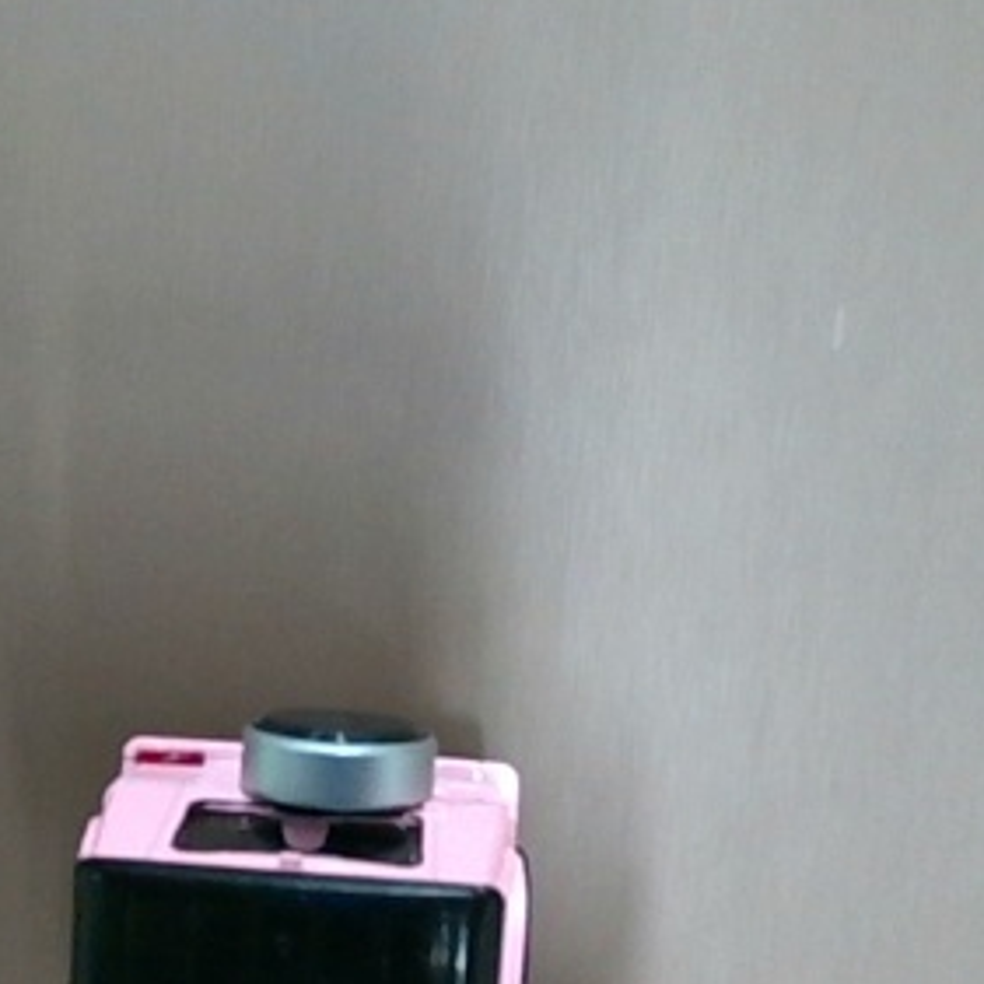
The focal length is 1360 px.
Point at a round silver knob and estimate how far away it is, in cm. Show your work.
Location: (309, 758)
Edges: (243, 761), (432, 761)
Size in the image = 432 - 243 = 189 px
Physical size ≈ 1.9 cm
Distance = focal length · physical size / size in the image = 1360 · 1.9 / 189 = 13.7 cm
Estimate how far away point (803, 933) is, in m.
0.178
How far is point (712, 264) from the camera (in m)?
0.170
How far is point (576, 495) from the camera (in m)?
0.173
